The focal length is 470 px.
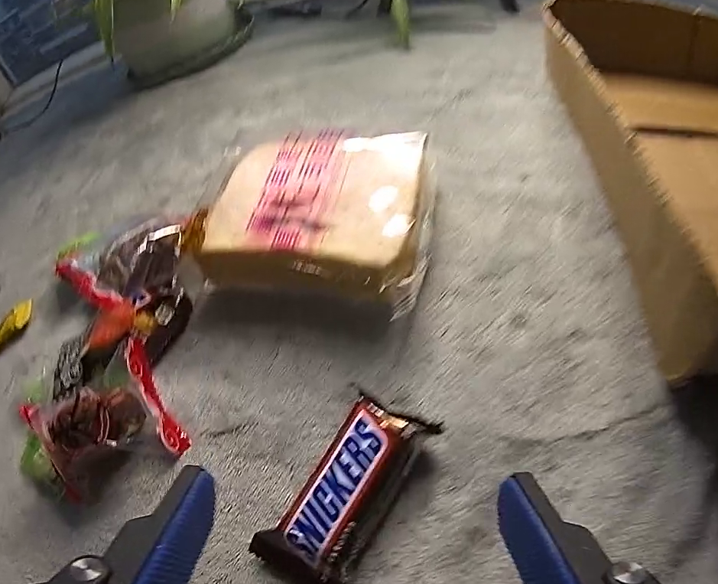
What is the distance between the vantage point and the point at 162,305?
230mm

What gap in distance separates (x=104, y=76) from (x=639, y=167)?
62.7 centimetres

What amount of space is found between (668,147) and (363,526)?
0.887 ft

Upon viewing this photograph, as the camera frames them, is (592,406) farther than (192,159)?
No

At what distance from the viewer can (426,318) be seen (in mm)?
207

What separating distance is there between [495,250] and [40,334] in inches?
11.12

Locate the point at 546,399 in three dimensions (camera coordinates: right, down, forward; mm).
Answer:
(75, 41, 173)

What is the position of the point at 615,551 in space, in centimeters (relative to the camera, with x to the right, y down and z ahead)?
(9.4, 9.0, 13.2)

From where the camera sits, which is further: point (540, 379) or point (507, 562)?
point (540, 379)

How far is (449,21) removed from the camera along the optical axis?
38.1cm

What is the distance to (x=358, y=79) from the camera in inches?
13.35

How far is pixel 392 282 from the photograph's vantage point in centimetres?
19.7

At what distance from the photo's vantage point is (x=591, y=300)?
0.637 feet

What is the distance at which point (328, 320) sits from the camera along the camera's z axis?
0.216 metres

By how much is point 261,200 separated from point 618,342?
0.174 metres

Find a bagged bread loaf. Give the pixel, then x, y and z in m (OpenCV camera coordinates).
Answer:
[319,213], at (-0.018, -0.035, 0.210)

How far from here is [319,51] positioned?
386mm
